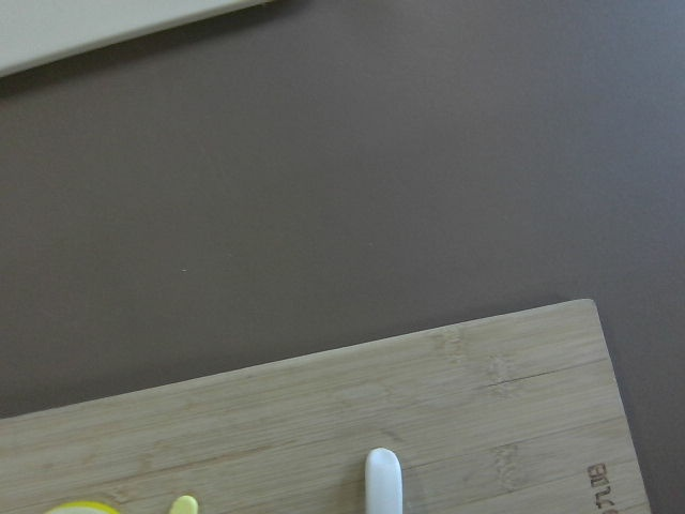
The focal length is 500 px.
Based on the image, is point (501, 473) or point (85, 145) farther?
point (85, 145)

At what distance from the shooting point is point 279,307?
0.836 ft

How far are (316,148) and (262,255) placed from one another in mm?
65

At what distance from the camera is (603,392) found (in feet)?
0.800

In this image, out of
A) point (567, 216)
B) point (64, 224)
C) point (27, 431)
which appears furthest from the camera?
point (567, 216)

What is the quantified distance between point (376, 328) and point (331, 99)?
127mm

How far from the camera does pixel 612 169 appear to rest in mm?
278

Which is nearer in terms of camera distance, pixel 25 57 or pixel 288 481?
pixel 288 481

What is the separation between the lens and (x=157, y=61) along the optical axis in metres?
0.271

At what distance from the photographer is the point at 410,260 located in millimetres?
263

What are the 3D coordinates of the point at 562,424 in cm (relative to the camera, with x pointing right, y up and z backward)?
(10.6, -8.0, -23.9)

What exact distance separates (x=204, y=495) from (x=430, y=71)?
248 millimetres

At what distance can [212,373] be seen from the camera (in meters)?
0.248

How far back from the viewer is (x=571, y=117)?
0.283 metres

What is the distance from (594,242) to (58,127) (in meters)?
0.292

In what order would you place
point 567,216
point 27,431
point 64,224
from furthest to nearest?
1. point 567,216
2. point 64,224
3. point 27,431

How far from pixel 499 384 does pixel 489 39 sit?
7.65 inches

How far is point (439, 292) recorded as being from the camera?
0.856 feet

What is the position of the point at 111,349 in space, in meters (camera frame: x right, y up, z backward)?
(-0.114, -0.045, -0.245)

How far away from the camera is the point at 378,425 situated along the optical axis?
234 millimetres

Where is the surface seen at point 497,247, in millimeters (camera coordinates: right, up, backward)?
(83, 6, -267)

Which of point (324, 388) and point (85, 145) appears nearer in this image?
point (324, 388)

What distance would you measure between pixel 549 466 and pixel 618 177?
0.160 m
